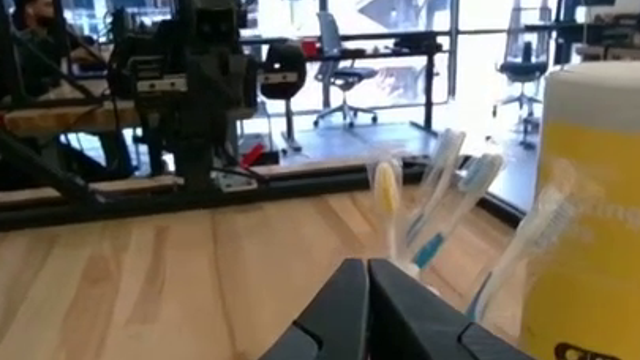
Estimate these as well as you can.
- Looking at this photo, what's the depth of the surface at [591, 266]? Tell me briefly.
- That's 29.4 cm.
- Please tell me the depth of the surface at [108, 338] as seen from the camera. Tell me briefly.
- About 42.3 cm from the camera.
- The surface at [108, 289] closer than the surface at [636, 234]? (yes/no)
- No.
- The surface at [553, 272] — depth? Tell me briefly.
- I'd say 31.1 cm.
- How distant is the surface at [591, 266] from the surface at [553, 272]? Tell me briefly.
- Somewhere around 2.4 cm.
